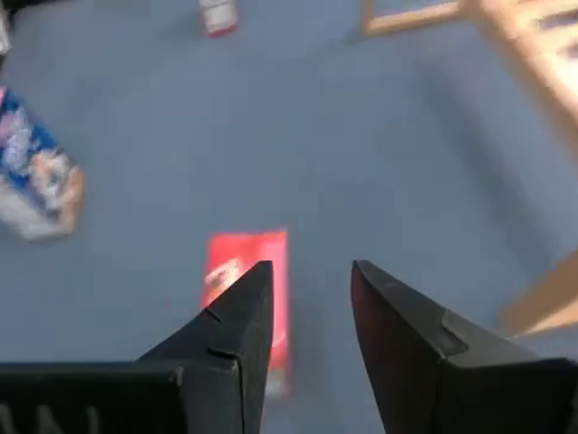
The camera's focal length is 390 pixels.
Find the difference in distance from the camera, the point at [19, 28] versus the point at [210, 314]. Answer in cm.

45.8

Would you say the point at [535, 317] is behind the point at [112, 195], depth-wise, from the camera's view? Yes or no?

No.

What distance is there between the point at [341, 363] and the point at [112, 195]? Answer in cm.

26.3

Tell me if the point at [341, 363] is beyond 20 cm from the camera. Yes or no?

Yes.

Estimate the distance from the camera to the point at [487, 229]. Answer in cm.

33.3

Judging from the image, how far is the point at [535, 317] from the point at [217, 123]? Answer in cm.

33.0

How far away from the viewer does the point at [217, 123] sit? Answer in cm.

41.5

